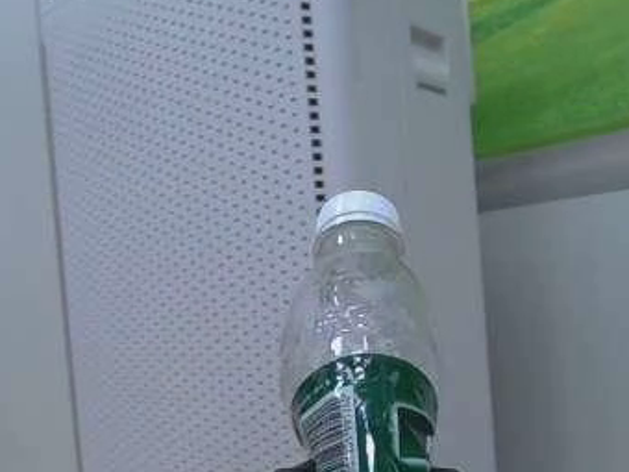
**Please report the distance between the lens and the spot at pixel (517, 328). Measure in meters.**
1.17 meters

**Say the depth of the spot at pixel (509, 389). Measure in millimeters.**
1172 millimeters

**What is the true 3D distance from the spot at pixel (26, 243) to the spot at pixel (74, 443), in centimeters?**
35 centimeters

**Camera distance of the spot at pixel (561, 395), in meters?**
1.11 meters

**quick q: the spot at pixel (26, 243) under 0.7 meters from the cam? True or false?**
false

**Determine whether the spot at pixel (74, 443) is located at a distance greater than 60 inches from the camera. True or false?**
false

